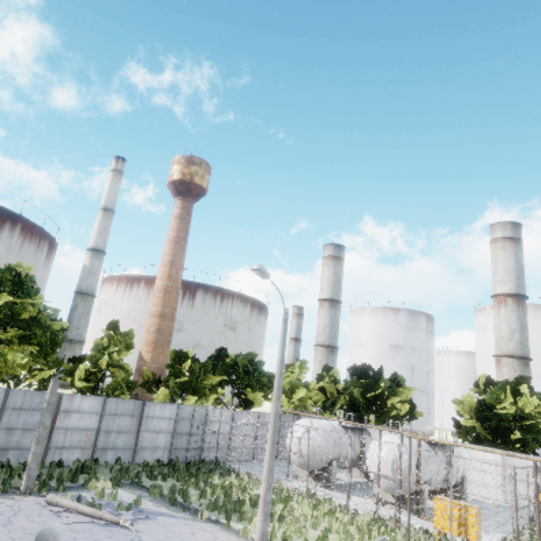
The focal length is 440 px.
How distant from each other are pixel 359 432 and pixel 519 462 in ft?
42.4

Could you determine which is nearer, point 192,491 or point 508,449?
point 192,491

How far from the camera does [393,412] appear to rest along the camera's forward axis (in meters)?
43.9

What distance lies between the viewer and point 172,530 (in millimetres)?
17091

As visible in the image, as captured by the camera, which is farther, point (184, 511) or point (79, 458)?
point (79, 458)

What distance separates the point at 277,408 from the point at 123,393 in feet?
52.1

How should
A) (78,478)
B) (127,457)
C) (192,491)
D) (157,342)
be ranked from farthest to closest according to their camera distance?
(157,342), (127,457), (192,491), (78,478)

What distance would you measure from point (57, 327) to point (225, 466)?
1505 cm

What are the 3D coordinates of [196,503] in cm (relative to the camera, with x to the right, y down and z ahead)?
(-364, 1102, 2136)

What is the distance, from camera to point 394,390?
4400 cm

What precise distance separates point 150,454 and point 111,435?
343 cm

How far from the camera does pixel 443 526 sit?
2101cm

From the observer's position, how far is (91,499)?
17.7m

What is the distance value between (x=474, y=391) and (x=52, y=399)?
123 ft

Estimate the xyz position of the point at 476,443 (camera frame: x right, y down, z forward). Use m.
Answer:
(17.98, 15.22, 41.59)

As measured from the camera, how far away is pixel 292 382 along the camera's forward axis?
4600cm

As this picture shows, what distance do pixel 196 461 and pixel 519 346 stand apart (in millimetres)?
68889

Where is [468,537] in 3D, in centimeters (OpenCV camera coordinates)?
(833, 1139, 2037)

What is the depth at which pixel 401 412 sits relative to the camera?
4420 centimetres

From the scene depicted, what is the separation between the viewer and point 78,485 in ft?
67.5

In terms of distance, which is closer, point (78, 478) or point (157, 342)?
point (78, 478)

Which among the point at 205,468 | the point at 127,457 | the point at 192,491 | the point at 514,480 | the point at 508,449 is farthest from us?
the point at 508,449

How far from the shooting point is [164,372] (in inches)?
2698
